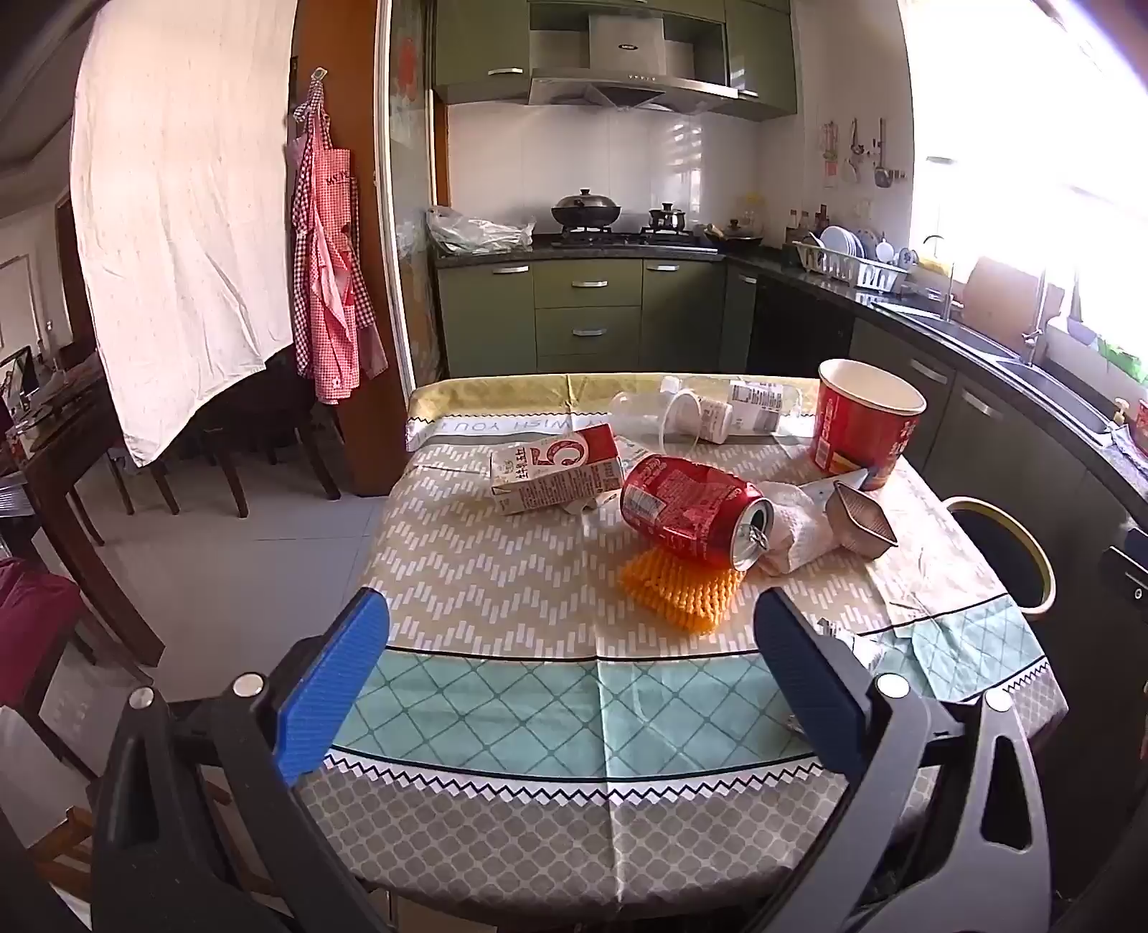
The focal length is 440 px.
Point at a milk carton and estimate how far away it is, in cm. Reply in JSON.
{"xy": [557, 469], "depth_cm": 37.1}
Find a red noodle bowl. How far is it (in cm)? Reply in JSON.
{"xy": [865, 424], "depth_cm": 36.6}
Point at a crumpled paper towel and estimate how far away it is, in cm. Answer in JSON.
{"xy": [793, 528], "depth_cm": 31.2}
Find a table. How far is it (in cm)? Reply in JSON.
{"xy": [503, 812], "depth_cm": 18.2}
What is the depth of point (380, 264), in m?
1.115
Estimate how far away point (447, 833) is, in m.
0.168
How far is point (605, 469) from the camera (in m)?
0.371
